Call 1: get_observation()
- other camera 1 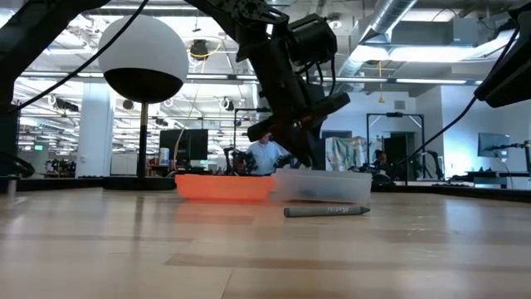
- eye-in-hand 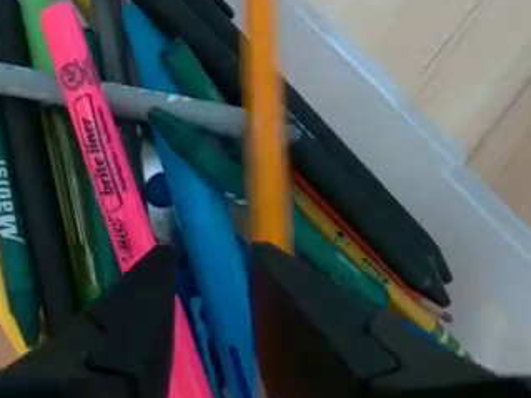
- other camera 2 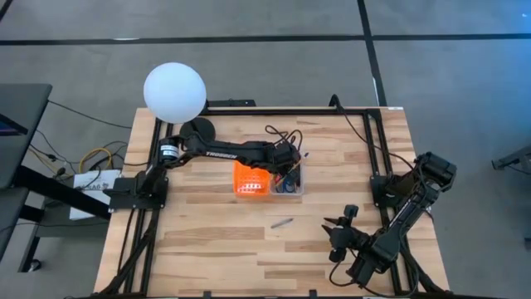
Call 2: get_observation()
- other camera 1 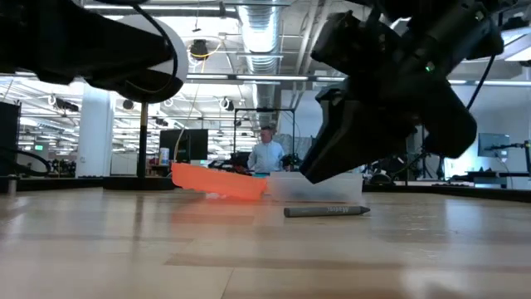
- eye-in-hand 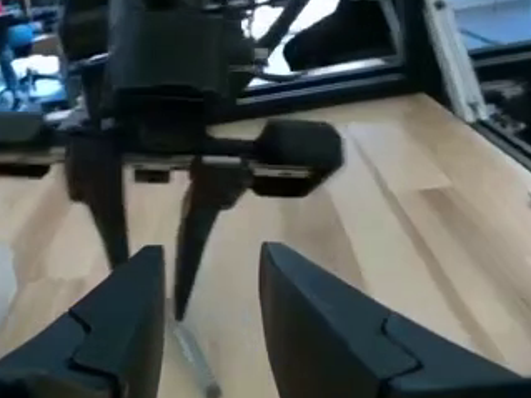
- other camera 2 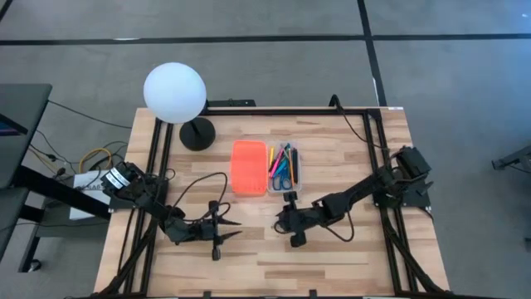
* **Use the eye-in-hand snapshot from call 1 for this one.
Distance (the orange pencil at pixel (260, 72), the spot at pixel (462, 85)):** 100 mm.
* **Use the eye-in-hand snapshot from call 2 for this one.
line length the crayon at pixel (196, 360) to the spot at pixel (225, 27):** 167 mm.
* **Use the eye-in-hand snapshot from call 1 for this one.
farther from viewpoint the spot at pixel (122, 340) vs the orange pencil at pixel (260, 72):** The orange pencil at pixel (260, 72).
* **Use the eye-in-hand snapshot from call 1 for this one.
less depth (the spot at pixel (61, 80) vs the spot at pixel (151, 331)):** The spot at pixel (151, 331).
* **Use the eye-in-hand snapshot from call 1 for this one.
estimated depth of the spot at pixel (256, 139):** 127 mm.
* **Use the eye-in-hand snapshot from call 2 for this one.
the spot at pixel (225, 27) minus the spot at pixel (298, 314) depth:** 141 mm.
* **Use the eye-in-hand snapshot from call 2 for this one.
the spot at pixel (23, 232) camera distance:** 436 mm.
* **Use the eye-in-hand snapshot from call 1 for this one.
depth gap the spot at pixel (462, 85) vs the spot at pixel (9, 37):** 63 mm.
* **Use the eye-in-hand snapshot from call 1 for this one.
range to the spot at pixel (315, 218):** 154 mm.
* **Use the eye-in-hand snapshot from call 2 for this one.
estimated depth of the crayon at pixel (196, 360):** 281 mm.
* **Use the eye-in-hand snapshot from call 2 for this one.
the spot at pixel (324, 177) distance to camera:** 294 mm.
